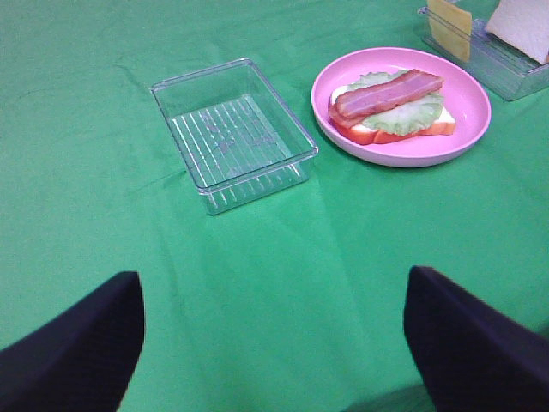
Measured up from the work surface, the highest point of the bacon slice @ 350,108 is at 4 cm.
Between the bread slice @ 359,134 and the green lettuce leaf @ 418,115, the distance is 7 cm.
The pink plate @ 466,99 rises 3 cm from the work surface.
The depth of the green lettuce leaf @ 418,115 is 50 cm.
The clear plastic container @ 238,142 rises 5 cm from the work surface.
